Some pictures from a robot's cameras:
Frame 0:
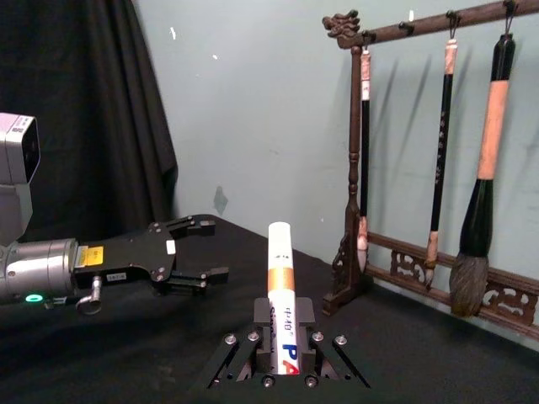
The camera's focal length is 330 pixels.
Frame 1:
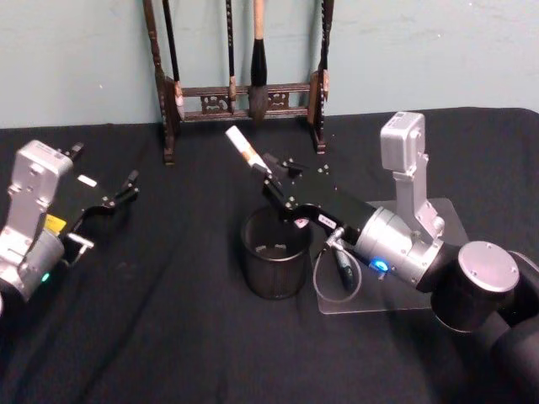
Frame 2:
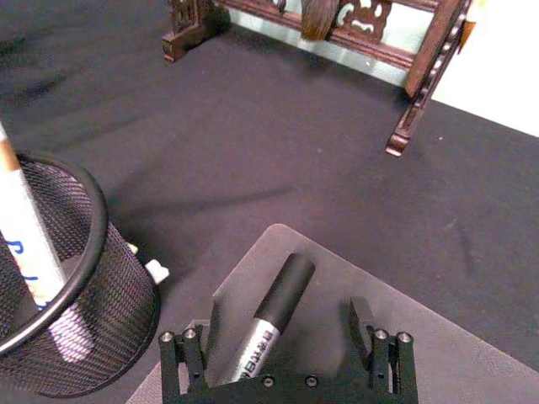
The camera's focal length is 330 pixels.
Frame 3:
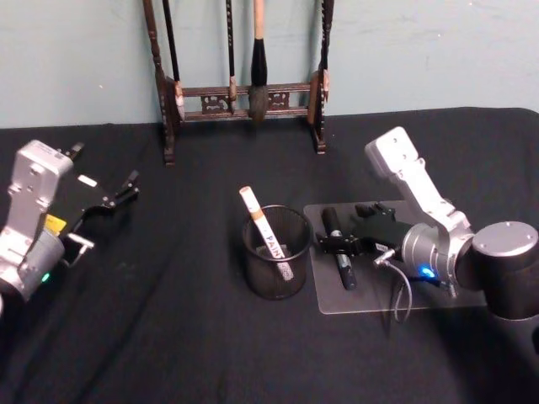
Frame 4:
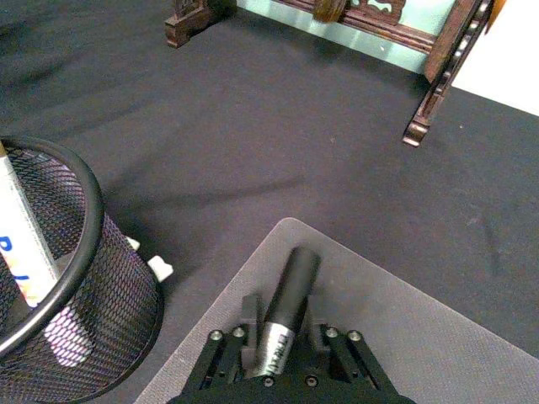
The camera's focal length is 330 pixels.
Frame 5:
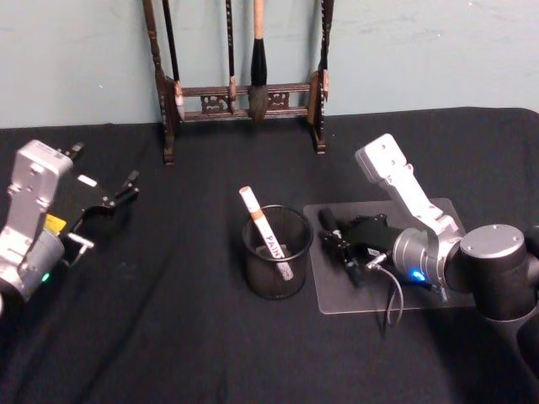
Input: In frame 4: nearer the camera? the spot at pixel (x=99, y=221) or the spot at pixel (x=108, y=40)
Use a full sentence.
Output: Weighing the spot at pixel (x=99, y=221) against the spot at pixel (x=108, y=40) for camera distance, the nearer is the spot at pixel (x=99, y=221).
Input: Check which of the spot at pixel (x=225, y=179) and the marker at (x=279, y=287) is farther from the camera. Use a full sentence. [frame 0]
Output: Of the spot at pixel (x=225, y=179) and the marker at (x=279, y=287), the one sitting further away is the spot at pixel (x=225, y=179).
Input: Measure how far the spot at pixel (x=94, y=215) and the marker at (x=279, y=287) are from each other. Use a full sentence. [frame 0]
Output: The segment joining the spot at pixel (x=94, y=215) and the marker at (x=279, y=287) has a length of 894 mm.
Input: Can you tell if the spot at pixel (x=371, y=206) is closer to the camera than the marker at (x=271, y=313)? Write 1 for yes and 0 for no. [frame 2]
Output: 0
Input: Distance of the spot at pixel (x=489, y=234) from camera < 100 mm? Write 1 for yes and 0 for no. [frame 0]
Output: 0
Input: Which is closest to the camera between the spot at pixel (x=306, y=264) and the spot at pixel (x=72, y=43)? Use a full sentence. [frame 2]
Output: Of the spot at pixel (x=306, y=264) and the spot at pixel (x=72, y=43), the camera is closer to the spot at pixel (x=306, y=264).
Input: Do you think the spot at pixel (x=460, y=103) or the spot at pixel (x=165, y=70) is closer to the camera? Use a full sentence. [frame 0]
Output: For the spot at pixel (x=460, y=103) versus the spot at pixel (x=165, y=70), closer to the camera is the spot at pixel (x=460, y=103).
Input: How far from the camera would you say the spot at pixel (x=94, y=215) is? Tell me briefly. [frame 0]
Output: The spot at pixel (x=94, y=215) sits 912 mm from the camera.
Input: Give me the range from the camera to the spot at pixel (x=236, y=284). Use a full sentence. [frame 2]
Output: The depth at the spot at pixel (x=236, y=284) is 210 mm.
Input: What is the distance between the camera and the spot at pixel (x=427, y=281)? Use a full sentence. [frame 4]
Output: Seen from the camera, the spot at pixel (x=427, y=281) lies at a depth of 199 mm.
